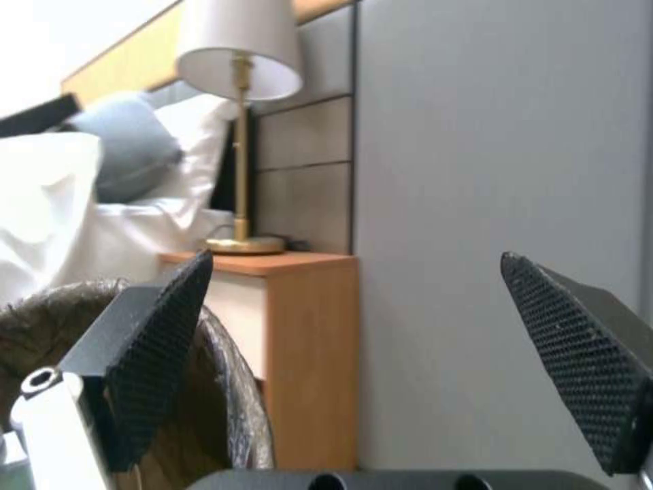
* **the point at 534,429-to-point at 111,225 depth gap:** 106 mm.
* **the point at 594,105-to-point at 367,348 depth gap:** 288 mm.
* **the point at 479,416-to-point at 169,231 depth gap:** 126 mm.
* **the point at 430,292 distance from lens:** 709 mm.
